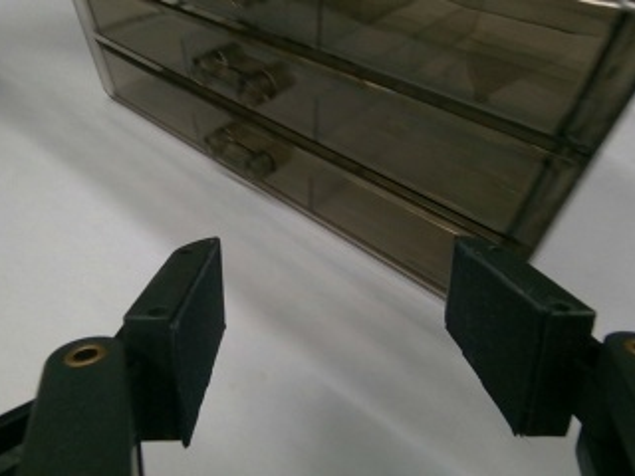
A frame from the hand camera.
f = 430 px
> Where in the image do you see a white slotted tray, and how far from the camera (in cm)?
not visible
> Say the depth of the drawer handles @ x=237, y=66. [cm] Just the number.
15.9
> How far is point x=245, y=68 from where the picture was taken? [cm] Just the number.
15.7
